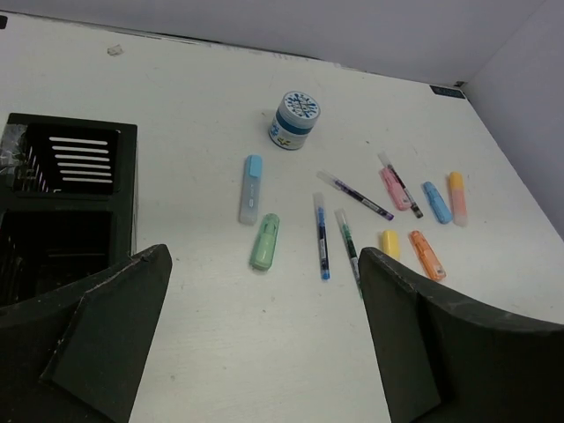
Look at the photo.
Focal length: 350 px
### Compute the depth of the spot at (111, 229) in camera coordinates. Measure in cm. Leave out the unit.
27.7

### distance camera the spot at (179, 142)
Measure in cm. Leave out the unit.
51.4

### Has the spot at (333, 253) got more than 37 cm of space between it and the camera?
yes

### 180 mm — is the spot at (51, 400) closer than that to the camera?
yes

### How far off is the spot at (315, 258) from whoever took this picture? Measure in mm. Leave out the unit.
484

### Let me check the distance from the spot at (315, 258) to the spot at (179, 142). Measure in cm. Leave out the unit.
26.3

